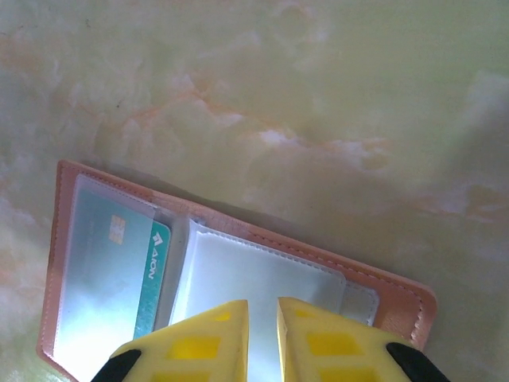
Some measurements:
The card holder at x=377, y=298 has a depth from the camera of 9 centimetres.
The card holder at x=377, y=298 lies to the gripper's right.
